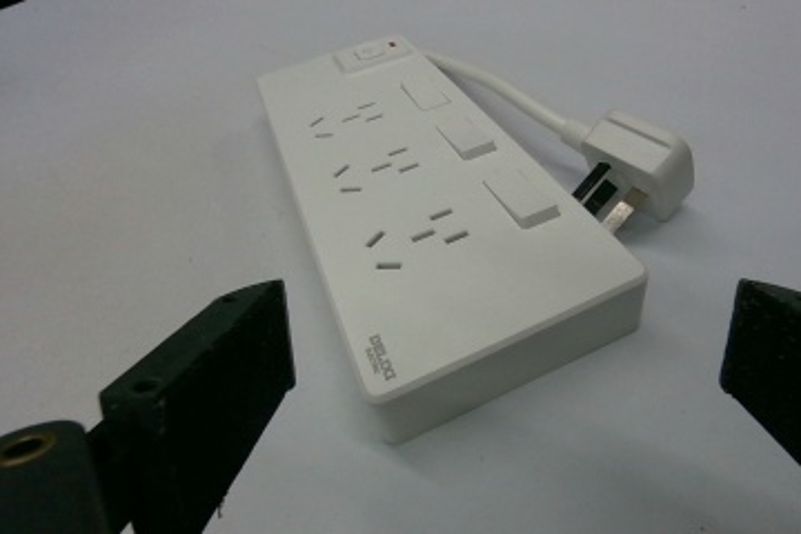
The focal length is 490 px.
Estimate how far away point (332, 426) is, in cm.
14.2
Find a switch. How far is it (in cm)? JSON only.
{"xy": [530, 205], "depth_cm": 15.5}
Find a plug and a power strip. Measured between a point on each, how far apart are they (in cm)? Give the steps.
Plug: pixel (644, 152), depth ≈ 16.1 cm
Power strip: pixel (483, 283), depth ≈ 13.9 cm
Difference across the image ≈ 7.0 cm
Depth difference = 16.1 − 13.9 = 2.2 cm
Straight-line distance = √(difference across the image² + depth difference²) = √(7.0² + 2.2²) = 7.3 cm
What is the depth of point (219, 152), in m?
0.254
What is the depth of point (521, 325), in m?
0.128
